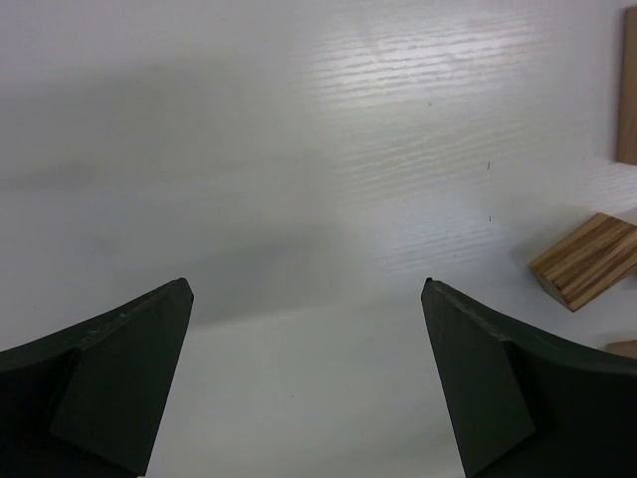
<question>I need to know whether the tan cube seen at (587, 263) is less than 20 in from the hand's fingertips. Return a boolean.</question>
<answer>true</answer>
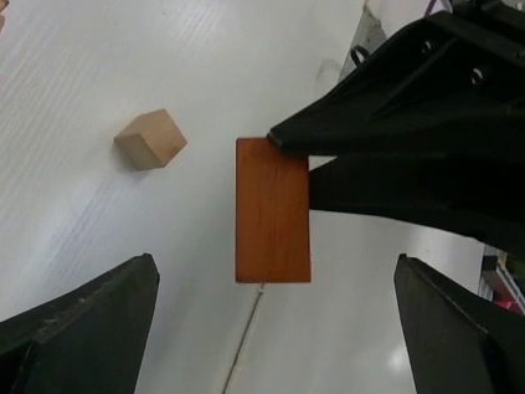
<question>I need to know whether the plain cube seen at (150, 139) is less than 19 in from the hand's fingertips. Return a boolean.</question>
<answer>true</answer>
